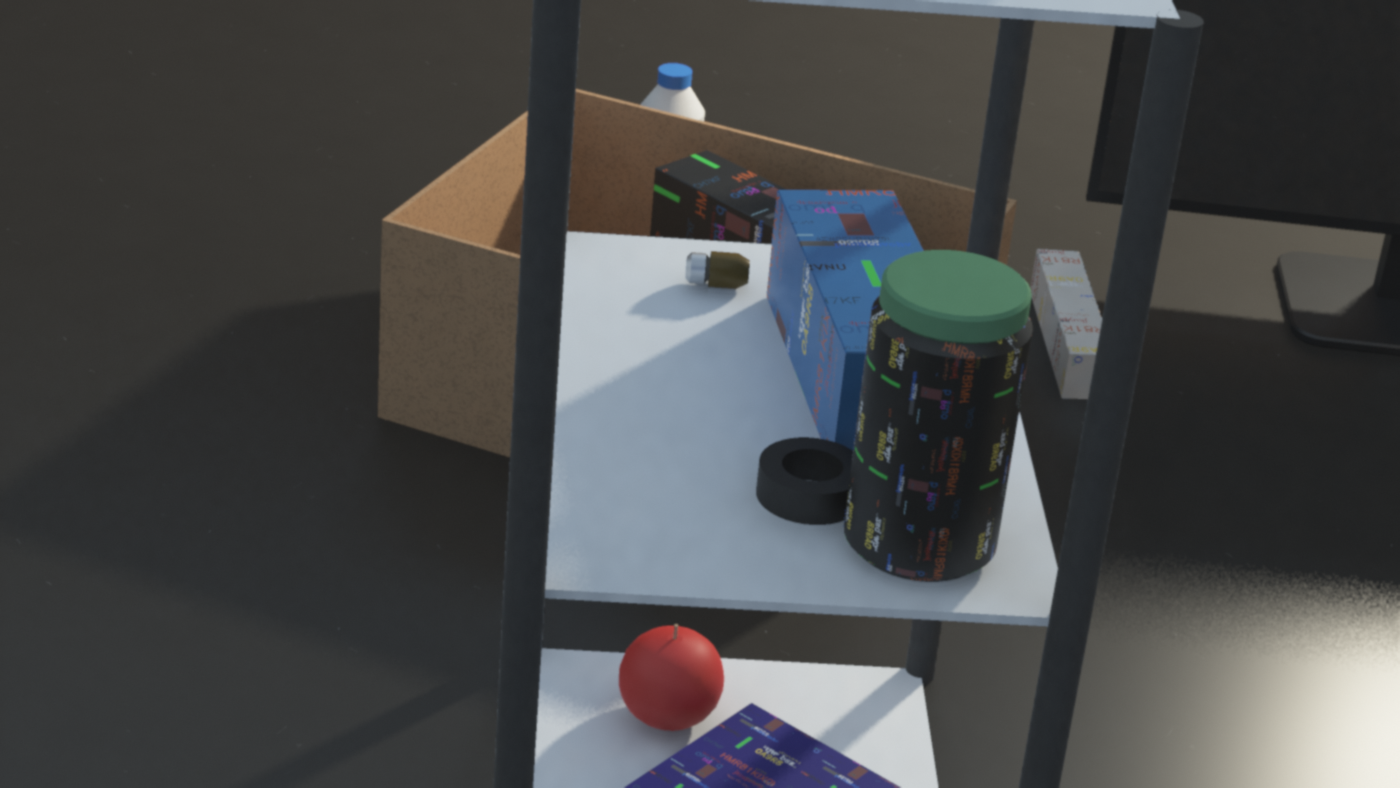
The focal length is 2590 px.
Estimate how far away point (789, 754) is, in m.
1.63
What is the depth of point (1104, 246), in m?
2.37
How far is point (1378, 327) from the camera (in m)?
2.25
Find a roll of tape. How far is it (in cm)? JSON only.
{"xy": [793, 475], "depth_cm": 136.2}
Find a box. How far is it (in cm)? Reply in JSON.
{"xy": [1067, 318], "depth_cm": 214.9}
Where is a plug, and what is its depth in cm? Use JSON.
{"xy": [718, 269], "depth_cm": 153.2}
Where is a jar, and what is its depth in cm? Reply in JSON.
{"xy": [938, 414], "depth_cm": 123.6}
